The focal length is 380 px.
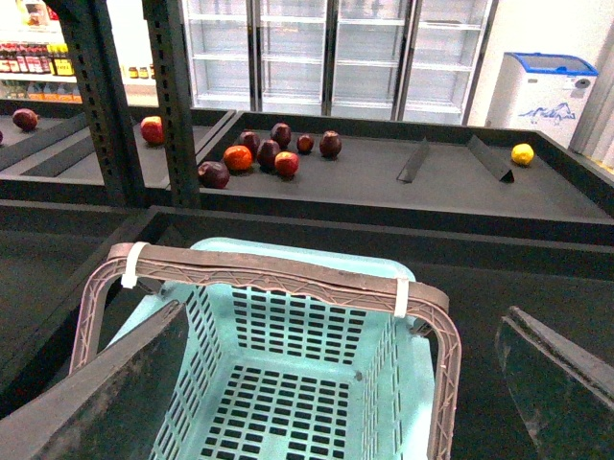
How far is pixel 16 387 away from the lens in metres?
0.485

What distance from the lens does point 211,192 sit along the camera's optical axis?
0.936 meters

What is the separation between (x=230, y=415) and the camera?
50.3 cm

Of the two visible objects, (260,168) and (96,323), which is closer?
(96,323)

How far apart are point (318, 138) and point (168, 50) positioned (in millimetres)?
940

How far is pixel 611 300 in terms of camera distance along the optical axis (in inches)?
28.74

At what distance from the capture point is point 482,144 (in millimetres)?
1419

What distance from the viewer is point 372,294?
0.897 ft

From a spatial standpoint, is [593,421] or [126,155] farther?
[126,155]

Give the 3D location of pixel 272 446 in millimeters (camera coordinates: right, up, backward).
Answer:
(-41, -262, -473)

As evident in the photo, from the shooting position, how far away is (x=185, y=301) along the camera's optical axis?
1.509ft

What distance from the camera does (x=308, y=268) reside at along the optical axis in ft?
0.924

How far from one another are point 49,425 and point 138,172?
924 millimetres

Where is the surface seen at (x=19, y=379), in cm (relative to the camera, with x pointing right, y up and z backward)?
(-36.8, -18.6, -48.8)

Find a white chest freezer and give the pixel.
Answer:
[542, 91]

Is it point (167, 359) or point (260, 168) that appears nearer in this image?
point (167, 359)

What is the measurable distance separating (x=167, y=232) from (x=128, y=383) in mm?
815

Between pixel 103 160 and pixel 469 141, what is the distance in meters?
1.303
